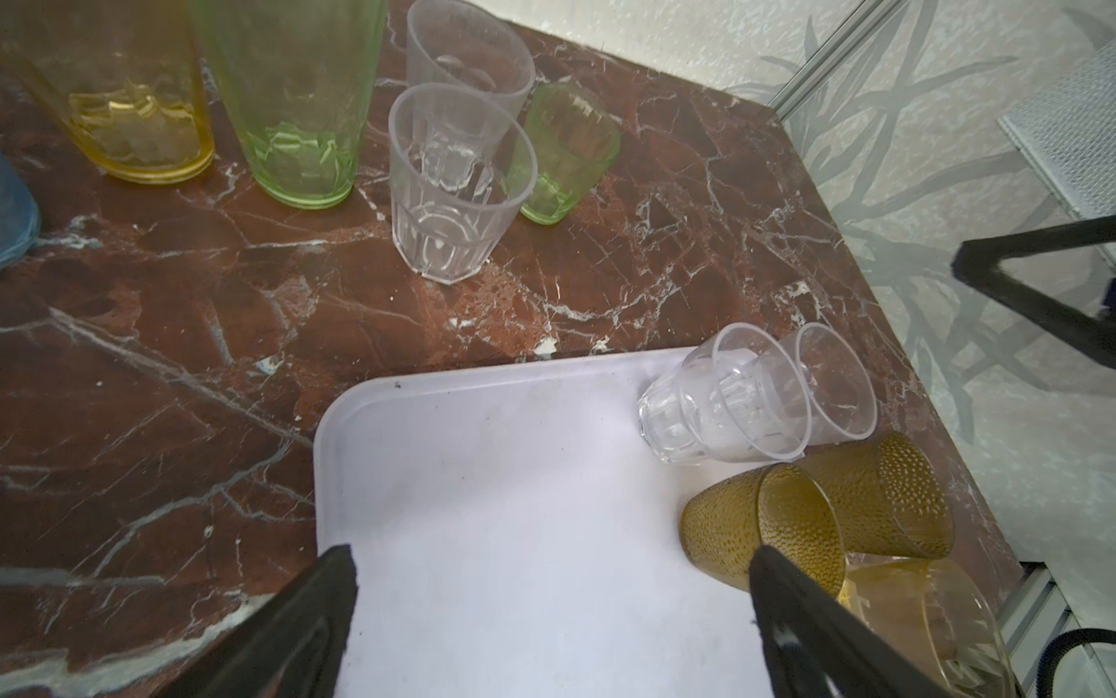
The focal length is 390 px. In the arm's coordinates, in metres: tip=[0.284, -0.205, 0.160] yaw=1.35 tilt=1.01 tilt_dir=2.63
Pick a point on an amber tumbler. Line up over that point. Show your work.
Amber tumbler: pixel (877, 481)
Where the gripper would land: (436, 570)
Gap right in the picture ≈ 0.253 m
Gap up in the picture ≈ 0.046 m
Picture right, in the arm's axes = (cos(yaw), sin(yaw)) = (cos(1.35), sin(1.35)) = (0.219, 0.976)
Picture up, in the arm's axes = (-sin(yaw), cos(yaw)) = (-0.976, 0.219)
Move = gap right * picture right + gap up * picture up = 0.253 * (0.219, 0.976) + 0.046 * (-0.976, 0.219) = (0.011, 0.257) m
New position = tip + move = (0.284, -0.205) + (0.011, 0.257) = (0.295, 0.052) m
Length of the move = sqrt(0.011^2 + 0.257^2) = 0.257 m
Lined up before moving (within 0.02 m)? 0.257 >= 0.02, so no
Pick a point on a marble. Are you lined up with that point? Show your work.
Marble: pixel (199, 309)
Where the gripper would land: (436, 570)
Gap right in the picture ≈ -0.143 m
Gap up in the picture ≈ 0.120 m
Picture right, in the arm's axes = (cos(yaw), sin(yaw)) = (cos(1.35), sin(1.35)) = (0.219, 0.976)
Picture up, in the arm's axes = (-sin(yaw), cos(yaw)) = (-0.976, 0.219)
Move = gap right * picture right + gap up * picture up = -0.143 * (0.219, 0.976) + 0.120 * (-0.976, 0.219) = (-0.148, -0.113) m
New position = tip + move = (0.284, -0.205) + (-0.148, -0.113) = (0.136, -0.318) m
Length of the move = sqrt((-0.148)^2 + (-0.113)^2) = 0.186 m
Lined up (within 0.02 m)? 0.186 >= 0.02, so no
